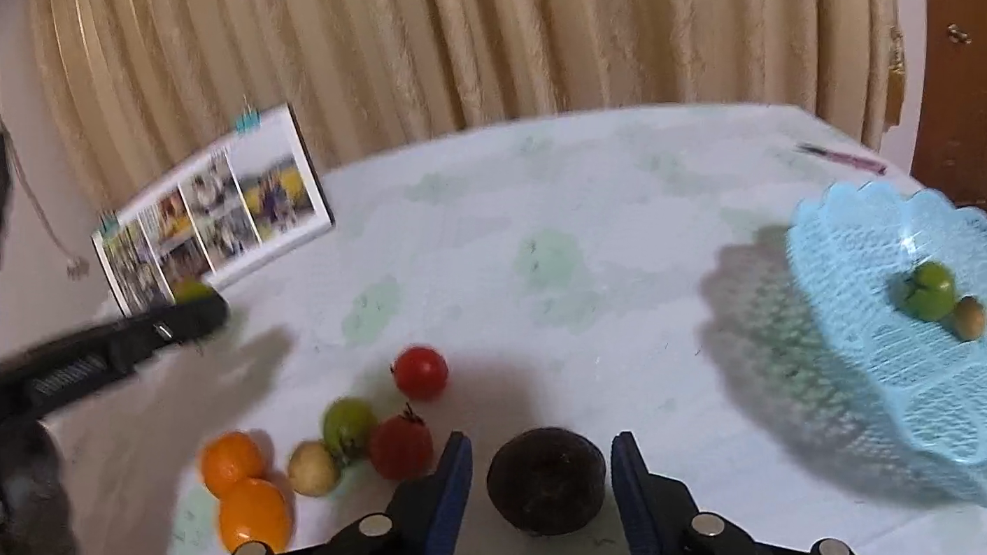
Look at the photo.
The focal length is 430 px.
Q1. Jaw opening for the red tomato? I need it in centimeters.
A1. 2.9

Q2. Please tell me the depth of the oranges as seen from the camera. I need it in centimeters.
A2. 14.5

Q3. Out of the red tomato and the dark brown round fruit at (546, 481), which is closer in?
A3. dark brown round fruit

Q4. what is distance between the oranges at (254, 514) and the pale yellow fruit at (313, 468)
I need it in centimeters.
A4. 3.6

Q5. Find the real distance, not the image one, between the dark brown round fruit at (546, 481) and the red tomato at (420, 372). I need it in centimeters.
A5. 9.6

